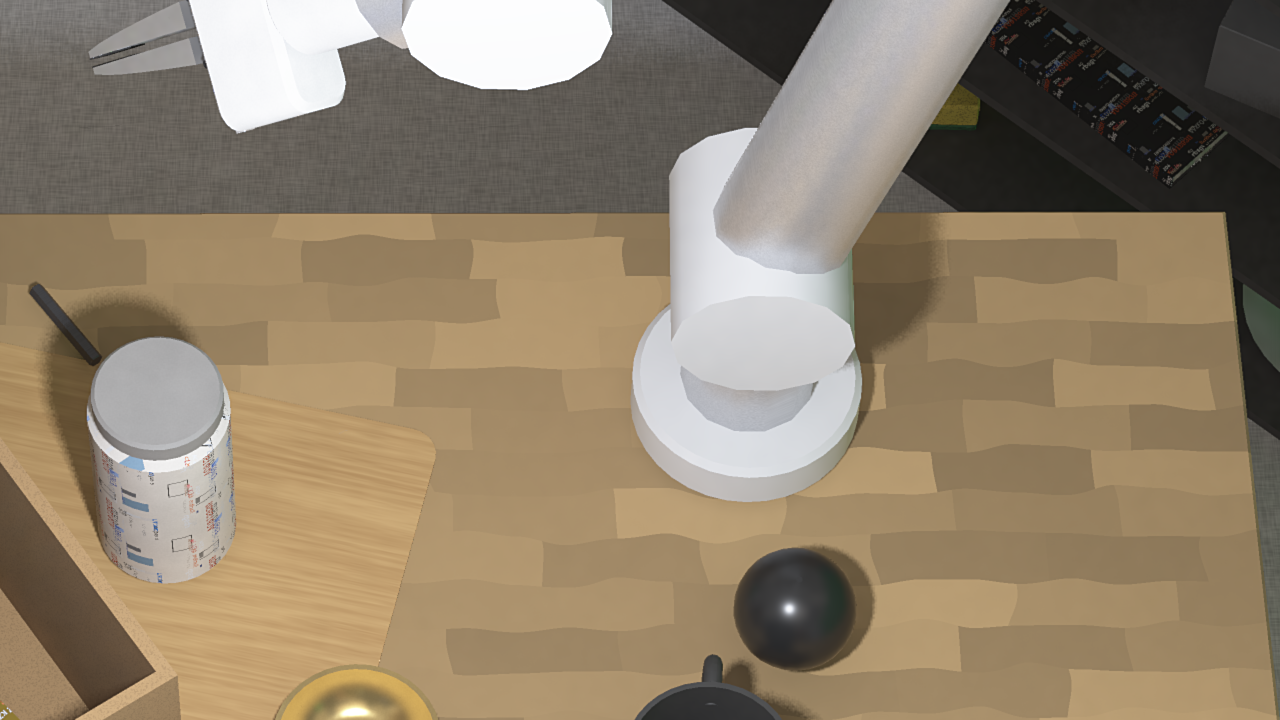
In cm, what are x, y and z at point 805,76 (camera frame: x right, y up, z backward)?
(8.3, 14.3, -252.1)

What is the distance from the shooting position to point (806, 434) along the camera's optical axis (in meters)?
2.763

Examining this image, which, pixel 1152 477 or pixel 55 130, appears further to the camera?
pixel 55 130

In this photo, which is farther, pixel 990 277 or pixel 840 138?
pixel 990 277

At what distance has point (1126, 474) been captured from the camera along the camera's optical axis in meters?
2.799

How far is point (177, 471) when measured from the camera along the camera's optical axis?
2.628 metres

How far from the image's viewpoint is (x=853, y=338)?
2.650m

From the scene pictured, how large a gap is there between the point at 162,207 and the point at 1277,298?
0.828 meters

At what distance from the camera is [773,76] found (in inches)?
149.34

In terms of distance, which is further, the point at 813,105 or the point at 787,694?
the point at 787,694

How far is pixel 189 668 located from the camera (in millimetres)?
2709

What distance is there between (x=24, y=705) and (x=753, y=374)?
1.411 ft

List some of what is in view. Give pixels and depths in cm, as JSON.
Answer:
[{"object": "ball", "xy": [795, 609], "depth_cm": 267.4}]

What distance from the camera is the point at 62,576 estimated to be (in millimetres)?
2586

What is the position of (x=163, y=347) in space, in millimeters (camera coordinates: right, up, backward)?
(-251, 7, -2642)

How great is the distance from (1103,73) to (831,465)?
887 millimetres

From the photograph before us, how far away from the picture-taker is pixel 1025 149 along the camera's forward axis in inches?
148.11

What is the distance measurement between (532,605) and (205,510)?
0.630ft
